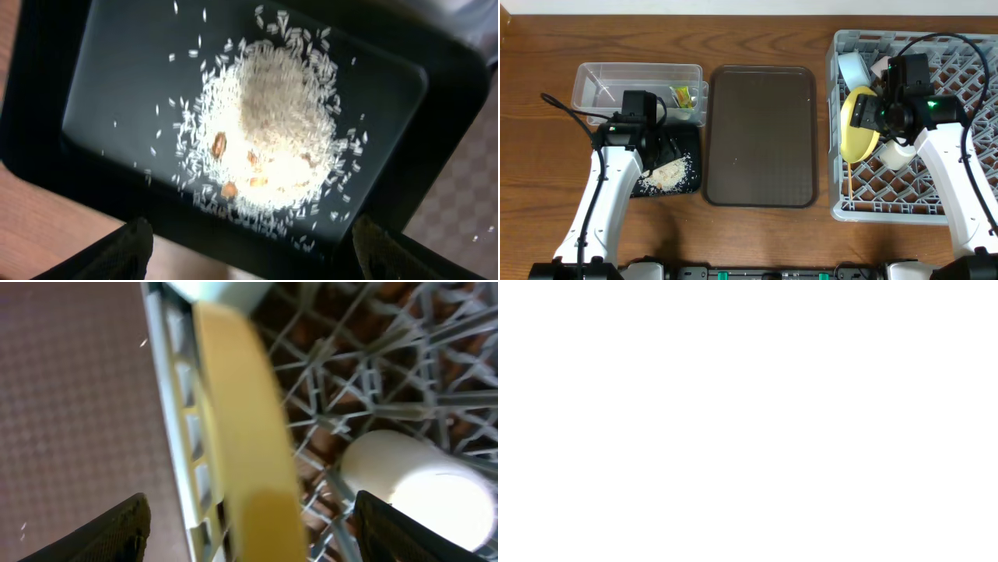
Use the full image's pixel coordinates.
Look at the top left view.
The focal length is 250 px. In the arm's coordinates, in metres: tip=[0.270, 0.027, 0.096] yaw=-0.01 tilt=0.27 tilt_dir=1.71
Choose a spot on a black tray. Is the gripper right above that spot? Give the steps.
Black tray: pixel (102, 92)
Where the gripper would land: (254, 161)
Error right in the picture ≈ -0.121 m
Error up in the picture ≈ 0.050 m
Picture right, in the arm's axes = (cos(yaw), sin(yaw)) = (cos(-0.01), sin(-0.01)) = (1.000, -0.010)
Picture up, in the arm's axes = (-sin(yaw), cos(yaw)) = (0.010, 1.000)
Move = error right * picture right + error up * picture up = -0.121 * (1.000, -0.010) + 0.050 * (0.010, 1.000) = (-0.120, 0.051) m
Goal = tip + move = (0.270, 0.027) + (-0.120, 0.051) = (0.150, 0.078) m
Length of the move = sqrt((-0.120)^2 + 0.051^2) = 0.130 m
Lined up (within 0.02 m)? 0.130 >= 0.02, so no
